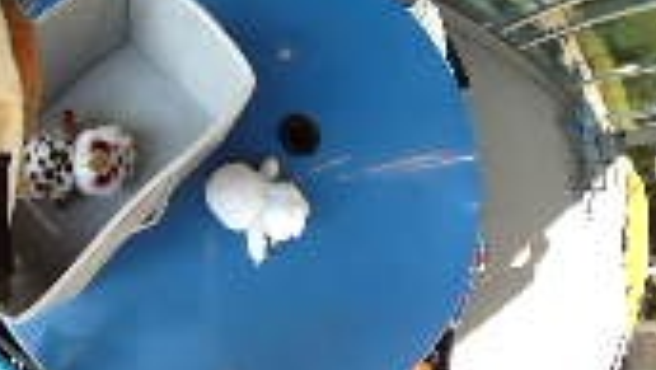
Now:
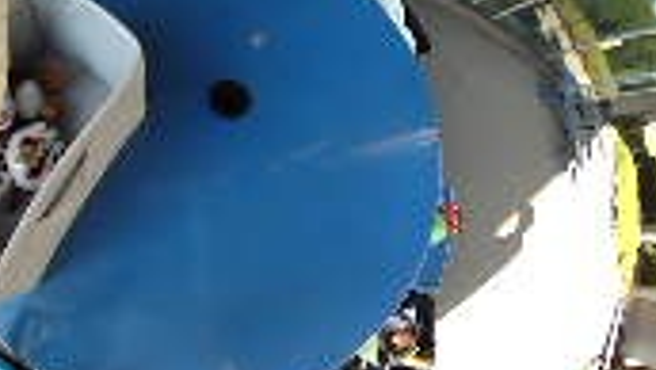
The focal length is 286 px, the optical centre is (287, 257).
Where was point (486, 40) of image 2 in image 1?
[514, 70]
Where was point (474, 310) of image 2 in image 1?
[486, 340]
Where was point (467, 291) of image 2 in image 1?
[480, 321]
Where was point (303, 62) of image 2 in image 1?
[366, 99]
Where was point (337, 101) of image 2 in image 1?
[395, 140]
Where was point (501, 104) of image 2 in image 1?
[523, 135]
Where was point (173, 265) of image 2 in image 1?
[233, 299]
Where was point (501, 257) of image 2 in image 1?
[514, 287]
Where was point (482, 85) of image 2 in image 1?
[506, 116]
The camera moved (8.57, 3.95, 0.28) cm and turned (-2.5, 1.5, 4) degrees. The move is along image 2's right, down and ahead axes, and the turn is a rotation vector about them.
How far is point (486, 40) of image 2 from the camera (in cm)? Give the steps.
In image 1: (514, 70)
Lens distortion: too large to triangulate
Estimated depth ≈ 218.0 cm
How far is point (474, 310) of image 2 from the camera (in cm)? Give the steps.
In image 1: (486, 340)
Lens distortion: too large to triangulate
Estimated depth ≈ 210.5 cm
